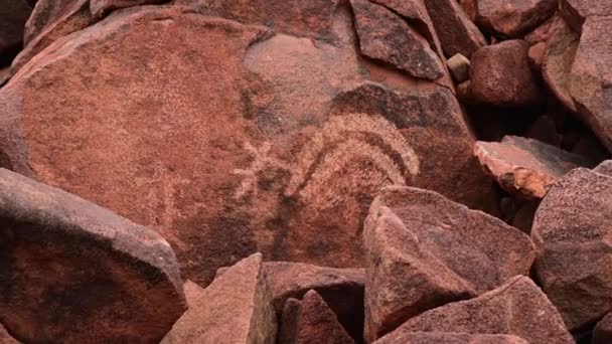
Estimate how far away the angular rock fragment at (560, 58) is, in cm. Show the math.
Opposite edges: (561, 18), (559, 100)
Actual size ≈ 32.6 cm
Apparent size = √((561 - 559)² + (100 - 18)²) = 82 px
Focal length ≈ 1480 px
Depth = focal length × actual size / apparent size = 1480 × 32.6 / 82 = 588.4 cm
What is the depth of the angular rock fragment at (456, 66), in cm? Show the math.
Opposite edges: (452, 55), (467, 80)
Actual size ≈ 11.9 cm
Apparent size = √((467 - 452)² + (80 - 55)²) = 29 px
Depth = focal length × actual size / apparent size = 1480 × 11.9 / 29 = 607.3 cm
